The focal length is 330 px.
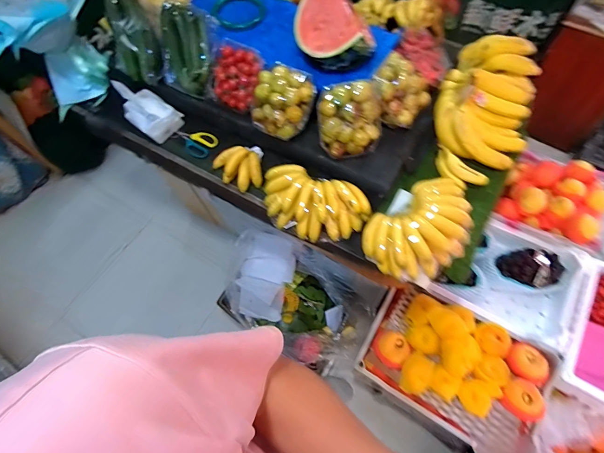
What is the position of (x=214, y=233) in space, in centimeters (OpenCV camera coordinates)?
(-47.6, 3.8, 185.4)

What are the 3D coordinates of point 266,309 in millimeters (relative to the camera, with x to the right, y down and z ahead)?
(-137, 323, 1313)

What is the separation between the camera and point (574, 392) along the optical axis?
999mm

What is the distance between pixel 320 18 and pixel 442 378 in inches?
38.97

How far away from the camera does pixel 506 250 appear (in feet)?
3.725

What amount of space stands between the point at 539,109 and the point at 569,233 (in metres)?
1.040

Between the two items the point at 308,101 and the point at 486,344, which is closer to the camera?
the point at 308,101

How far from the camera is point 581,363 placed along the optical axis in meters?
1.062

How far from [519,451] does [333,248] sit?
75.3 cm

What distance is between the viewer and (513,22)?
1620 mm

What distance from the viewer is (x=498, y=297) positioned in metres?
1.116

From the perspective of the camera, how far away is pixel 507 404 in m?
0.912

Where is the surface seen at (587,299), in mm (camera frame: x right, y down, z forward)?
(888, 226, 1007)

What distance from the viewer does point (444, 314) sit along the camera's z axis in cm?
99.8

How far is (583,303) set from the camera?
100.3cm

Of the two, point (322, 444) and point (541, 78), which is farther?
point (541, 78)

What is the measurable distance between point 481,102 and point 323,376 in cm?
122.6

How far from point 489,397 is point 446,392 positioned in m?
0.119

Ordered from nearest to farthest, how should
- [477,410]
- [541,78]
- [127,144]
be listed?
[477,410] → [127,144] → [541,78]

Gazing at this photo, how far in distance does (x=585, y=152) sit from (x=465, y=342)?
1.525 meters

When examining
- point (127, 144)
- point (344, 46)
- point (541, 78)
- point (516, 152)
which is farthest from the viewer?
point (541, 78)

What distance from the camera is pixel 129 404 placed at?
0.547ft

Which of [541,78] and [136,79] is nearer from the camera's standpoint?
[136,79]
